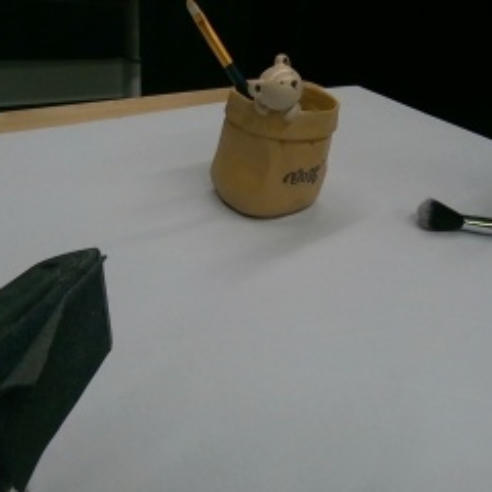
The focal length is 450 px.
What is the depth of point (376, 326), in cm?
24.6
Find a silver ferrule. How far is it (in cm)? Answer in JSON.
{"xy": [484, 226], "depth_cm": 35.2}
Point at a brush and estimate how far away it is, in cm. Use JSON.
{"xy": [439, 218], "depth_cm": 34.2}
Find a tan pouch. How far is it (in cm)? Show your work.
Position in the image: (269, 165)
Edges: (220, 136), (326, 158)
Span in pixels = √((326 - 220)² + (158 - 136)²) = 108 px
Actual span ≈ 7.5 cm
Depth = focal length · actual span / span in pixels = 450 · 7.5 / 108 = 31.2 cm
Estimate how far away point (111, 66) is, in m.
1.668
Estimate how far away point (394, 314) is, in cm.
25.7
